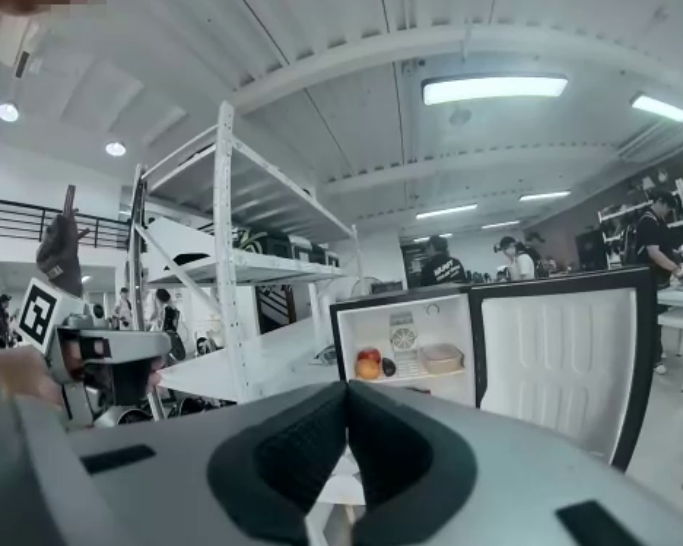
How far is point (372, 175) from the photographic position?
120.32 inches

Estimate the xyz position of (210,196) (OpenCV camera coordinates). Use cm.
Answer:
(-68.6, -40.2, 103.2)

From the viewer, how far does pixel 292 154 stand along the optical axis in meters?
2.375

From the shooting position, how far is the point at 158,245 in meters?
0.724

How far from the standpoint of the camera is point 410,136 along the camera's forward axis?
2274mm

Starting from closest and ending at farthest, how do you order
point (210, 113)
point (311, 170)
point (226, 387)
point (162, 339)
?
point (162, 339) → point (226, 387) → point (210, 113) → point (311, 170)

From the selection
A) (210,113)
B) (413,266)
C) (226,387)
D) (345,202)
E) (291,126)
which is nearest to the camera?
(226,387)

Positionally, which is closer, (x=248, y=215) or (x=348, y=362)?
(x=348, y=362)

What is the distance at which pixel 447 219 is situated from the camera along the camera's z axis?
16.112 ft

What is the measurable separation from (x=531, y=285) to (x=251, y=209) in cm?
140.9

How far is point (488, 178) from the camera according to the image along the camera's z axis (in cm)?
339.0

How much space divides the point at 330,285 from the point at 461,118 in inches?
86.56

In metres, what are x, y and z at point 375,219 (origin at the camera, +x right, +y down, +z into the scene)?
(0.784, -1.228, 4.943)

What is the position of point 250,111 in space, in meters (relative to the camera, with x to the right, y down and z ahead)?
(-0.706, -1.239, 1.411)

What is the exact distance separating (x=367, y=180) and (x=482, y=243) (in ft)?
12.840

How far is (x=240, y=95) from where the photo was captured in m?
1.340

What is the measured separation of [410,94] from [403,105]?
0.157 m

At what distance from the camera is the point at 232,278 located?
61.4 cm

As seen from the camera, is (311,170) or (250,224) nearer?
(250,224)

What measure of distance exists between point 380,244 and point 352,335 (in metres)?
4.803

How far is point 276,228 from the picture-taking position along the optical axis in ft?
5.785

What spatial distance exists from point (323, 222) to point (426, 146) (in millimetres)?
1868

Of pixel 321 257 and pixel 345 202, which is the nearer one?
pixel 321 257
